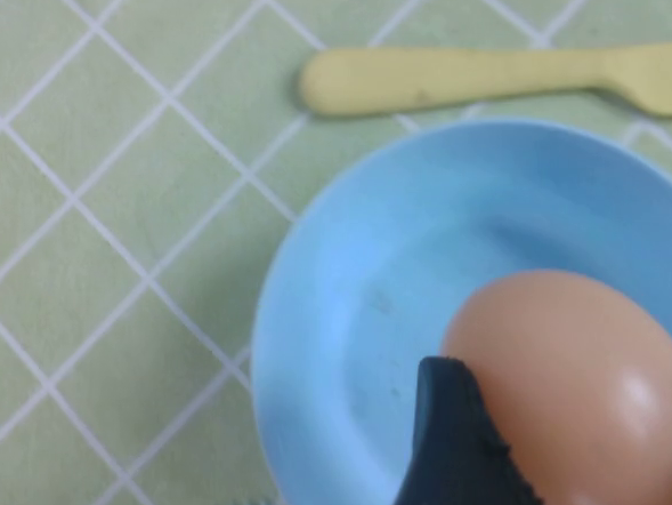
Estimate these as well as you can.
### Compute the depth of pixel (423, 249) in camera coordinates.
0.240 m.

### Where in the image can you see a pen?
I can't tell, because I don't see any pen.

### Please tell me the depth of the egg seen at (588, 385) as seen from the camera.
0.117 m.

